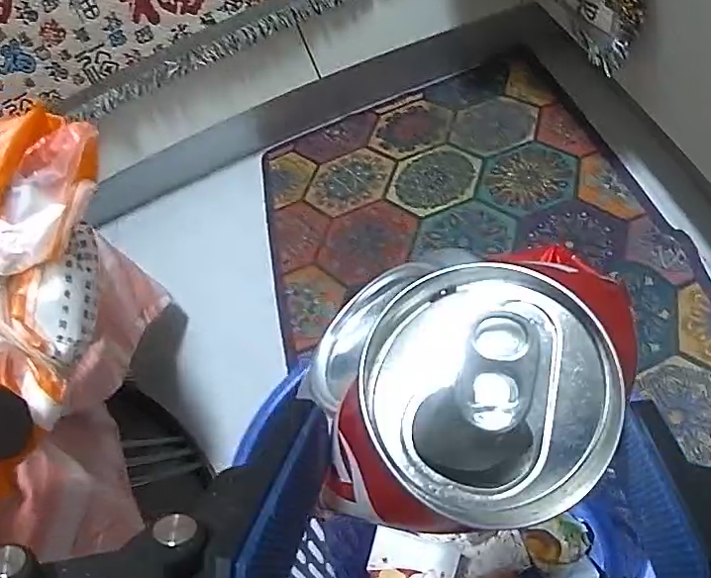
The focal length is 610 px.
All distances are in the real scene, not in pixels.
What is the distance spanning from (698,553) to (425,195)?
29.27 inches

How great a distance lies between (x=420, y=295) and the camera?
0.122m

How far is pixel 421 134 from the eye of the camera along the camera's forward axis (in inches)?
34.38

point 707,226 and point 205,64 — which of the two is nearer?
point 707,226

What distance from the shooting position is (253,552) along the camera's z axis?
0.080 metres

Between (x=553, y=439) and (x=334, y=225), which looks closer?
(x=553, y=439)

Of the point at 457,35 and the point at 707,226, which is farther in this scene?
the point at 457,35

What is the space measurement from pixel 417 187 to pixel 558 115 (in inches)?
8.96

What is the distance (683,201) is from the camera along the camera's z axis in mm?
620

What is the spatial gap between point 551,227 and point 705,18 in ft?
1.017

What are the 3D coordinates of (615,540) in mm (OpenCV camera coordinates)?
(184, 192, 400)

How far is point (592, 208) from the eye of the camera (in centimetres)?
68.7

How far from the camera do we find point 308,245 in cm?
80.6

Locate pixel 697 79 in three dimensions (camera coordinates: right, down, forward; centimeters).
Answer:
(32.6, -20.3, 50.2)

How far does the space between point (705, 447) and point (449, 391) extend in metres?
0.489

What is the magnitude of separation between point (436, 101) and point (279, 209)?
292mm

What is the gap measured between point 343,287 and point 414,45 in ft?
1.317

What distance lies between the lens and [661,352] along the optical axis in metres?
0.552

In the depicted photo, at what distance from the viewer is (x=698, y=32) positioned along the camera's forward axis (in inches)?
18.45

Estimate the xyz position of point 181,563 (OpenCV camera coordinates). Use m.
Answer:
(-0.025, 0.037, 0.075)

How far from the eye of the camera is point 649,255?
0.620 metres

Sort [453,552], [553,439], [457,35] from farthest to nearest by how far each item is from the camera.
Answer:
[457,35] > [453,552] > [553,439]

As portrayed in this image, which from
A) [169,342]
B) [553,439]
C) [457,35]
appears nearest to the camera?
[553,439]
